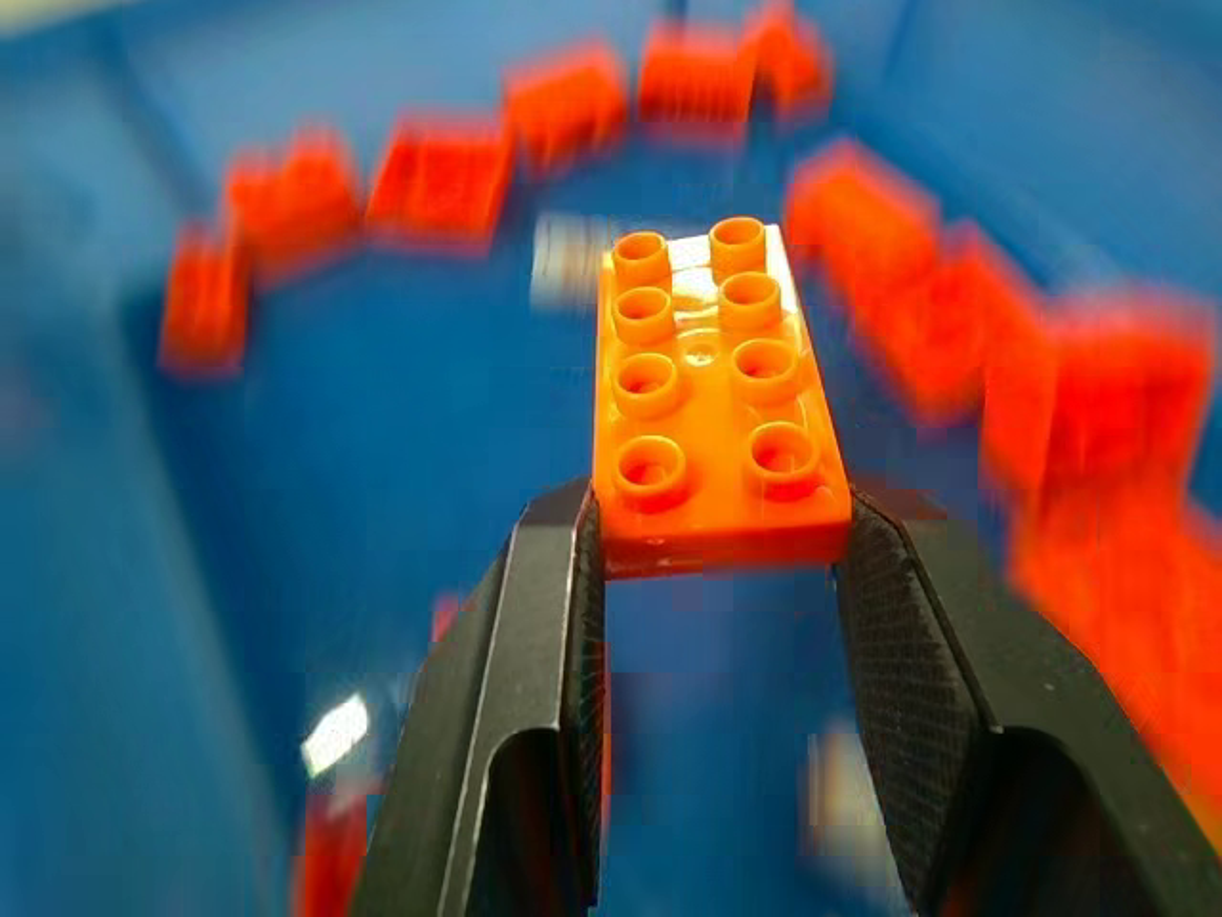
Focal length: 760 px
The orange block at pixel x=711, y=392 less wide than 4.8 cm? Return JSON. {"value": true}
